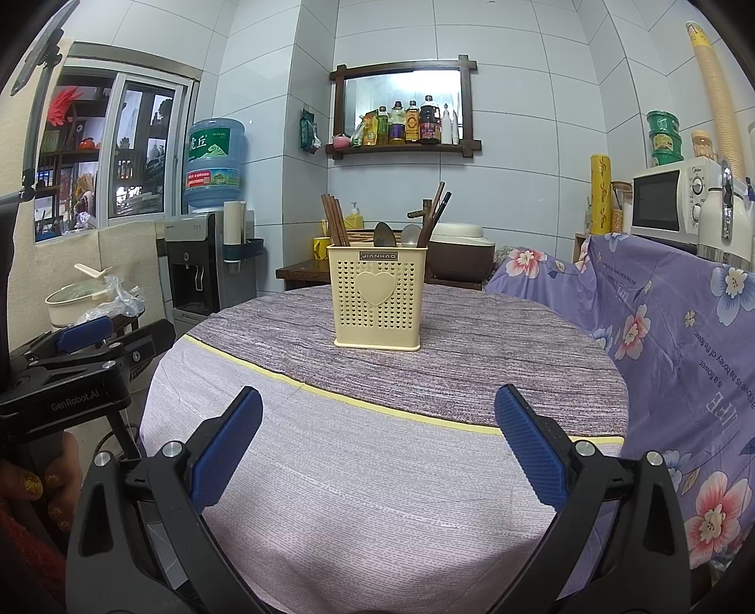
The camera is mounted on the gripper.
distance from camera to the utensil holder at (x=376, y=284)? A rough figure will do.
About 41 centimetres

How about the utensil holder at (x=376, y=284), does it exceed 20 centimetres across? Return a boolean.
False

